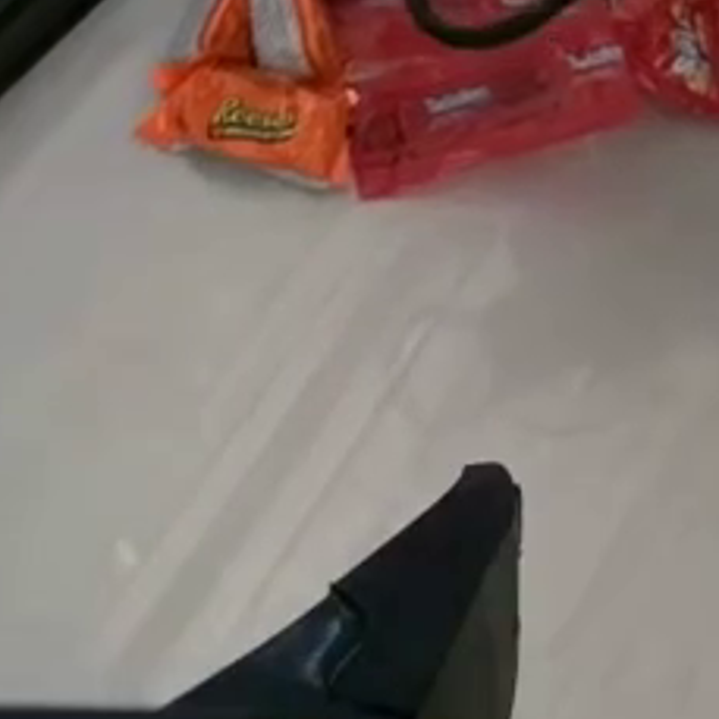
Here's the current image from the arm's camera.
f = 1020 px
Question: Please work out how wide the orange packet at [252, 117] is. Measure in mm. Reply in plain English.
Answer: Roughly 34mm.

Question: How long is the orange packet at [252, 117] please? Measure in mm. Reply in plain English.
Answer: I'd guess 70mm.

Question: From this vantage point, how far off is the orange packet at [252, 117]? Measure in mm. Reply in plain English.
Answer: Maybe 375mm.

